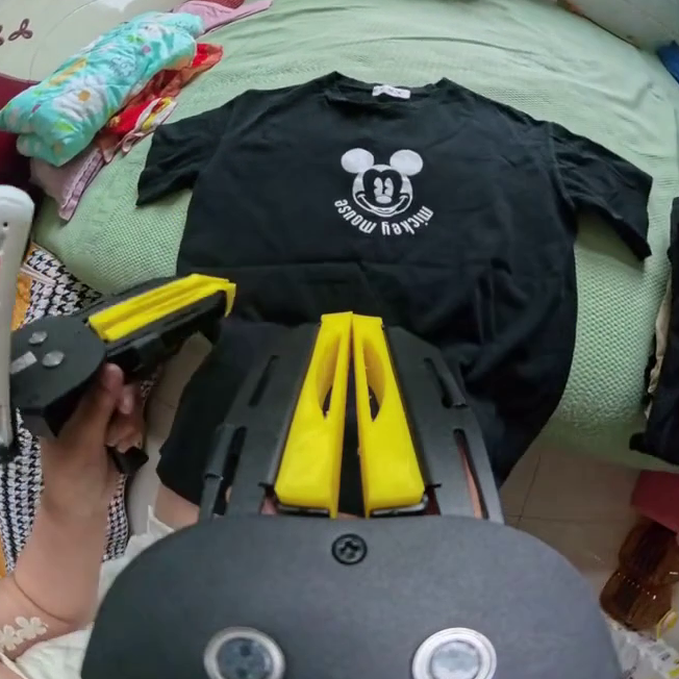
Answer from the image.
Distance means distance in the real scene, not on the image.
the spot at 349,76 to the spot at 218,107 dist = 0.278 m
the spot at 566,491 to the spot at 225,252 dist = 1.139 m
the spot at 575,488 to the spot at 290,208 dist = 1.131 m
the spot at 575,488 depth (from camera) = 0.689 m
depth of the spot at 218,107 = 0.463 m
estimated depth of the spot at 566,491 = 0.695 m
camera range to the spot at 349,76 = 0.436 m
